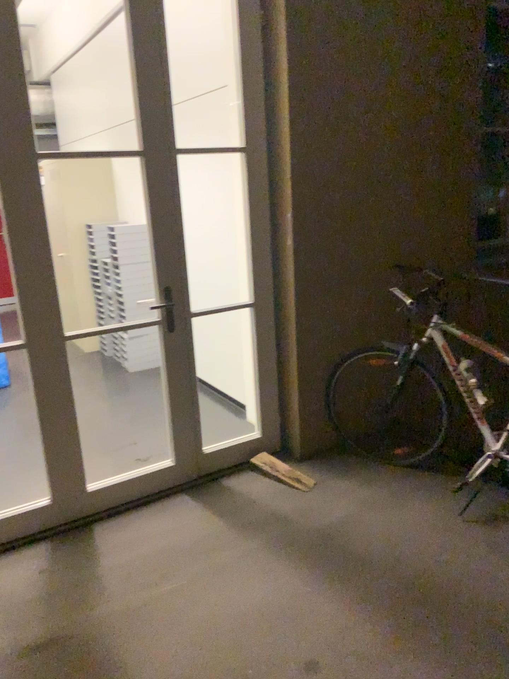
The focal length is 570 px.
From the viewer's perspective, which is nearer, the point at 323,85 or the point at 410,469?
the point at 323,85

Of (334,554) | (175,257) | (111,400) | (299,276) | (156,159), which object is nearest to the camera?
(334,554)

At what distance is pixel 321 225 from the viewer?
2.96 meters

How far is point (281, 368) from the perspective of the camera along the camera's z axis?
10.3 feet

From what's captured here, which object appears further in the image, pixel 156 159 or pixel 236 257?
pixel 236 257

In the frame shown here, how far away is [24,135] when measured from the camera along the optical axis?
7.68 ft

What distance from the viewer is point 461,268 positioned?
3.58 meters

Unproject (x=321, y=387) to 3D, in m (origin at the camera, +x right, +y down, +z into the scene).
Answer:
(0.38, 0.31, 3.20)

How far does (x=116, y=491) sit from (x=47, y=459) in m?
0.38

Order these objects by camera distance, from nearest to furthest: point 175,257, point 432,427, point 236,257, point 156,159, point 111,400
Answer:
point 156,159
point 175,257
point 432,427
point 236,257
point 111,400

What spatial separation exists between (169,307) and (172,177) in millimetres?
621

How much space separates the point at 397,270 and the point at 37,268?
1.99m

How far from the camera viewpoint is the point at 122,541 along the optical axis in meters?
2.57

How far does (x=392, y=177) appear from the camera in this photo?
10.4 feet

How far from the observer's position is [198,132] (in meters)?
3.91

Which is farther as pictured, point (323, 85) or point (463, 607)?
point (323, 85)

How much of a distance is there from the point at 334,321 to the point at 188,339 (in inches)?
33.0

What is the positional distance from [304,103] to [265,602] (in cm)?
224

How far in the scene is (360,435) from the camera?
131 inches

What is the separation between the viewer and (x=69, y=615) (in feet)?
7.00

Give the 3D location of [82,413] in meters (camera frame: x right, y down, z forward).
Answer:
(-1.12, 0.53, 3.69)

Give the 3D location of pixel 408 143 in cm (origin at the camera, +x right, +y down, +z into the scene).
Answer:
(87, -106, 316)

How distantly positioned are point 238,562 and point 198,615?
321mm
